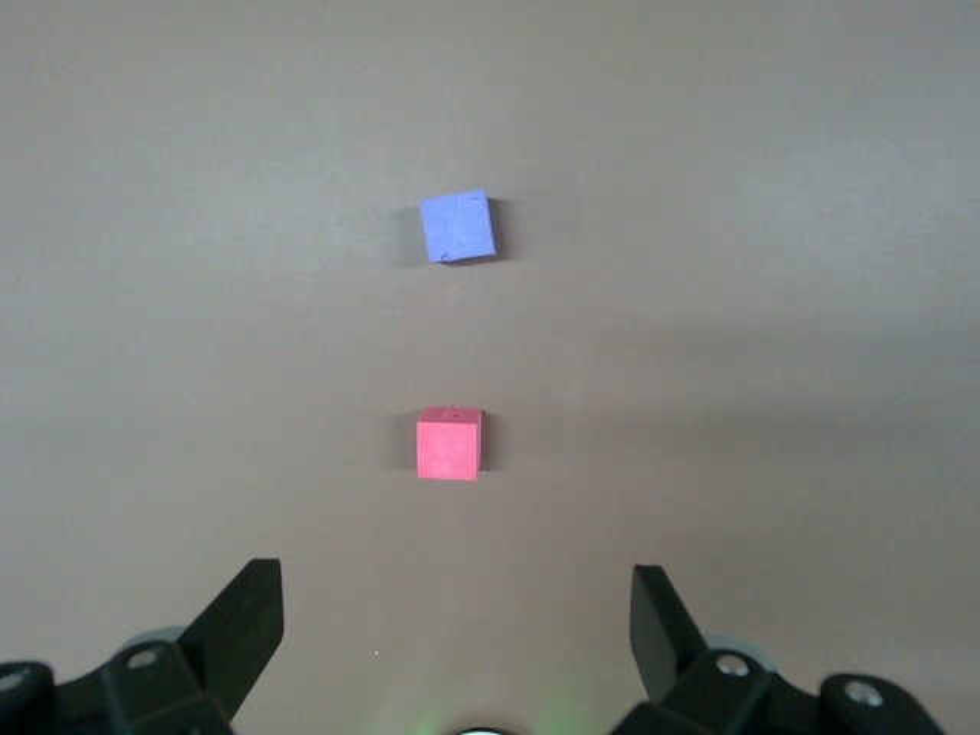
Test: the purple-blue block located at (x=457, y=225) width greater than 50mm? Yes.
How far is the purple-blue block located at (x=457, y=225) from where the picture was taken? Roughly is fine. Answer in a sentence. The range from the camera to the purple-blue block located at (x=457, y=225) is 55cm.
